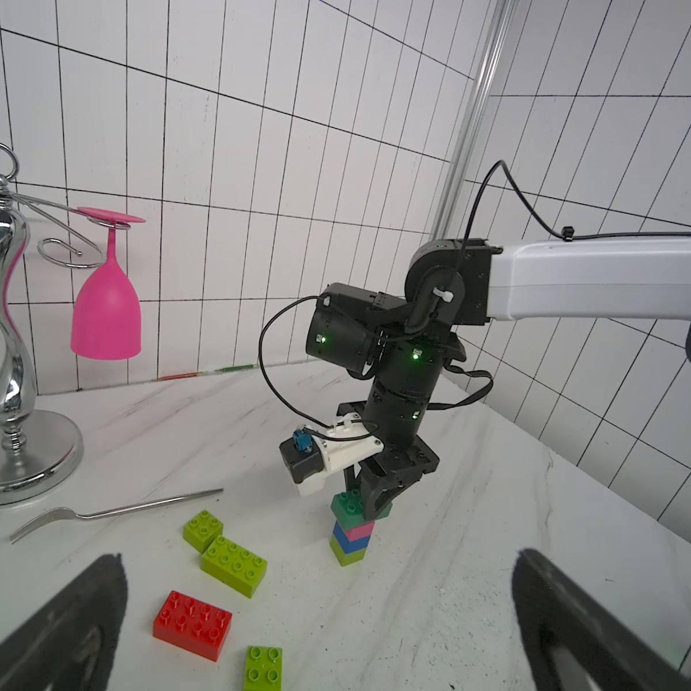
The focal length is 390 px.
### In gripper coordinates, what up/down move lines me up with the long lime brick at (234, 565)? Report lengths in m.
0.283 metres down.

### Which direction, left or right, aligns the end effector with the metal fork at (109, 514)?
Left.

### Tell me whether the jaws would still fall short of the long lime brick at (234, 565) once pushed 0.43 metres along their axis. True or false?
False.

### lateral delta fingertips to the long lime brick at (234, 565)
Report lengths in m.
0.079 metres to the left.

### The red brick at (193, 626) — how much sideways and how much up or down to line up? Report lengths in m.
0.104 metres to the left; 0.278 metres down.

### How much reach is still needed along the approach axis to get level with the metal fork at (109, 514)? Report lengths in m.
0.249 metres.

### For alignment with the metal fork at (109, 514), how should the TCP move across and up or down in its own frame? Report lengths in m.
0.226 metres to the left; 0.267 metres down.

